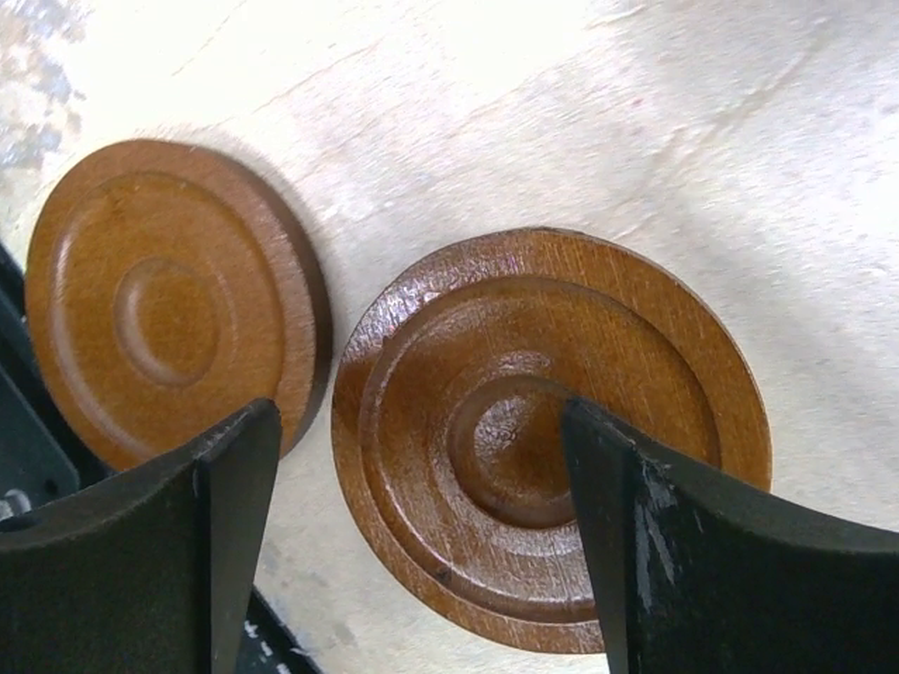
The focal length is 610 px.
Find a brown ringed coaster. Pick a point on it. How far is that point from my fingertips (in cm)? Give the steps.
Where the fingertips would meet: pixel (421, 408), depth ≈ 15.0 cm
Brown ringed coaster: pixel (529, 318), depth ≈ 14.7 cm
Ahead = object depth − fingertip depth = 14.7 − 15.0 = -0.3 cm
Right of the fingertips ≈ 2.6 cm
Down from the fingertips ≈ -2.2 cm
Straight-line distance = √(ahead² + right² + down²) = √((-0.3)² + 2.6² + (-2.2)²) = 3.4 cm
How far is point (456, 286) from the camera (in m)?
0.150
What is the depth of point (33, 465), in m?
0.217
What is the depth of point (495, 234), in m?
0.146
